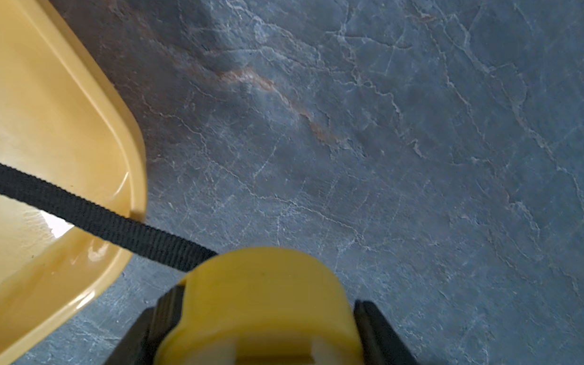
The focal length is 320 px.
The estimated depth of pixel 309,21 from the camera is 0.18 m.
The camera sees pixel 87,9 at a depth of 0.15 m.
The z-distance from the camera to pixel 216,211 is 0.19 m.
